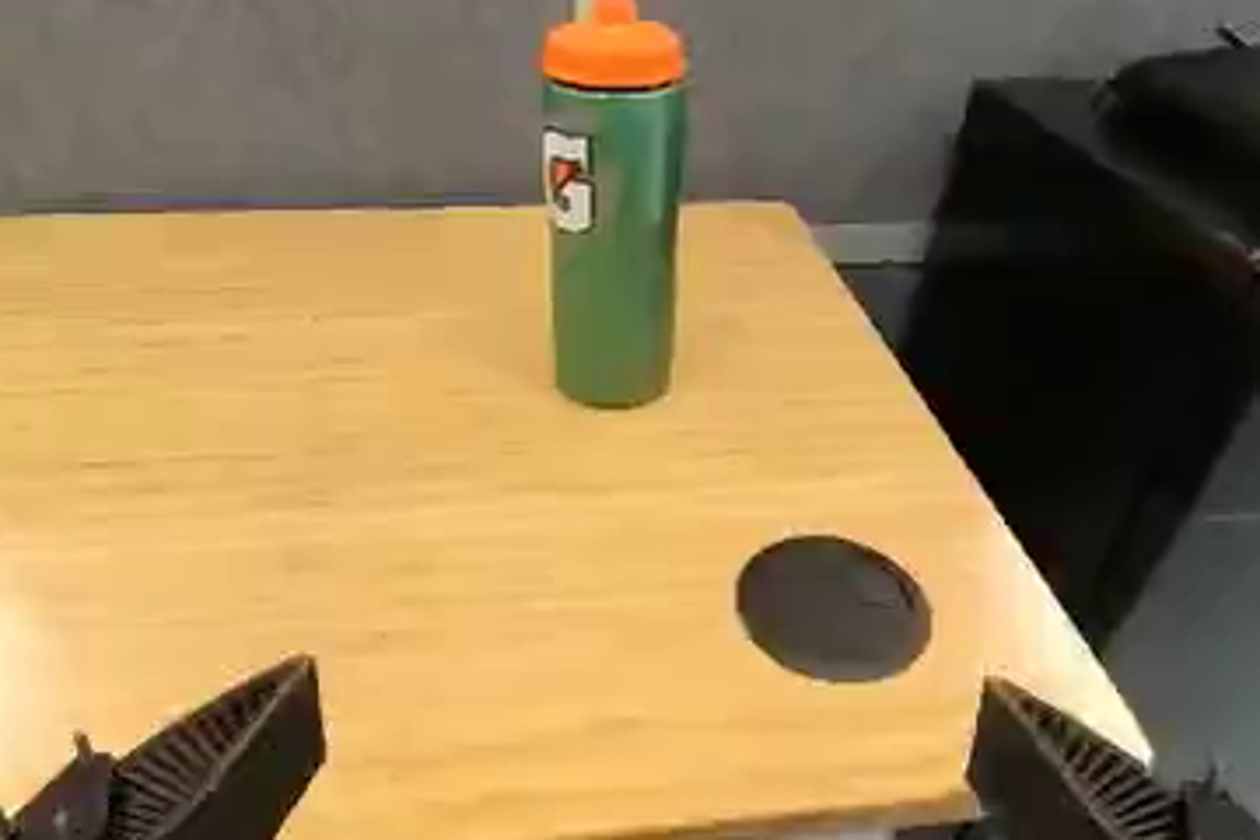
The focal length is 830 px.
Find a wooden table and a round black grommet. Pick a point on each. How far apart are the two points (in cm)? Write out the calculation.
Wooden table: at (127, 474), depth ≈ 46.9 cm
Round black grommet: at (831, 614), depth ≈ 41.2 cm
Offset across the image ≈ 39.0 cm
Depth offset = 46.9 − 41.2 = 5.7 cm
Total distance = √(offset across the image² + depth offset²) = √(39.0² + 5.7²) = 39.4 cm
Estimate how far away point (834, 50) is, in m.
0.748
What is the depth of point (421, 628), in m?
0.397
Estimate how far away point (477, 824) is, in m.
0.327
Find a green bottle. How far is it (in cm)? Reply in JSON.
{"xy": [614, 260], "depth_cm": 46.5}
